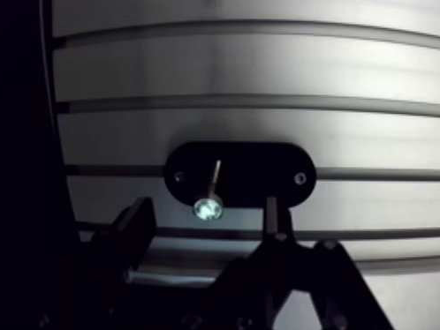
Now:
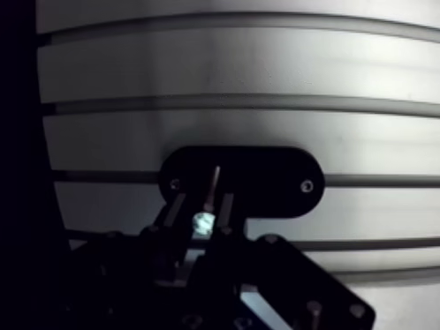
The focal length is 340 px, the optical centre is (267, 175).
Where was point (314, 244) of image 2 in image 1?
[306, 233]
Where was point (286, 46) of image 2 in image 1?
[284, 51]
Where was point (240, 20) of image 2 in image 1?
[241, 27]
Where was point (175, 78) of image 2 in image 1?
[181, 80]
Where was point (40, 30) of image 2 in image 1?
[55, 34]
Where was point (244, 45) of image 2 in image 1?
[244, 50]
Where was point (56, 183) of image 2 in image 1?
[68, 177]
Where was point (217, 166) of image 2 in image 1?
[218, 160]
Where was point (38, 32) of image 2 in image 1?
[53, 35]
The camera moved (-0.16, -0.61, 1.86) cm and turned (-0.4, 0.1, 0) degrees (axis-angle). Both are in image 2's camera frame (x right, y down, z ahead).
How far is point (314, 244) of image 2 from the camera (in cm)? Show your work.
Same point in image 1: (306, 233)
Lens distortion: small
With the camera's turn undone = (306, 233) rotated by (0.4, -0.1, 0) degrees = (305, 231)
Shift in y = 231 - 244 = -13 px
Pixels from centre = 231 - 175 = 56 px
Depth = (focal length × move down - pixels from centre × move ahead) / shift = (340 × (-0.61) - 56 × 1.86) / (-13) = (-207.4 - 104.16) / (-13) = -311.56 / (-13) = 24.0 cm
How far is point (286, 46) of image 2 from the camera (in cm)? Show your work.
Same point in image 1: (284, 51)
Lens distortion: too large to triangulate
Estimated depth ≈ 18.9 cm
